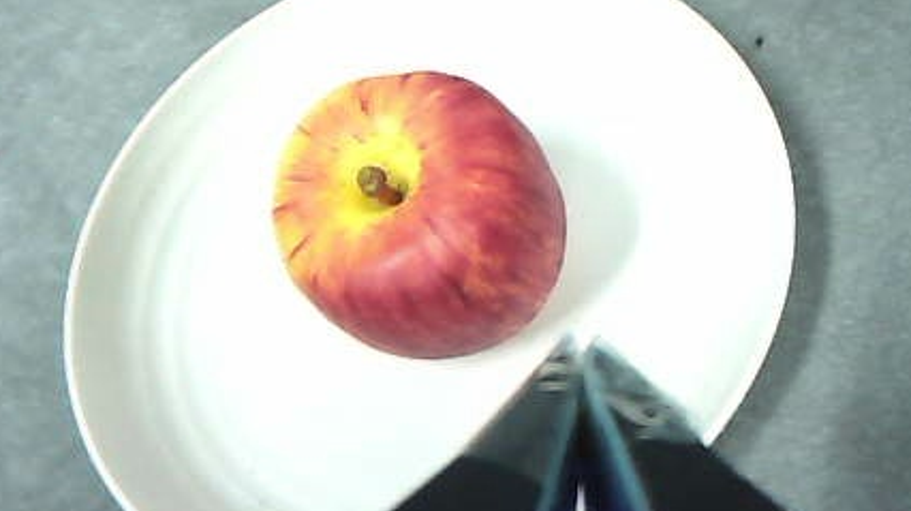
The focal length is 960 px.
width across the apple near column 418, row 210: 6.9 cm
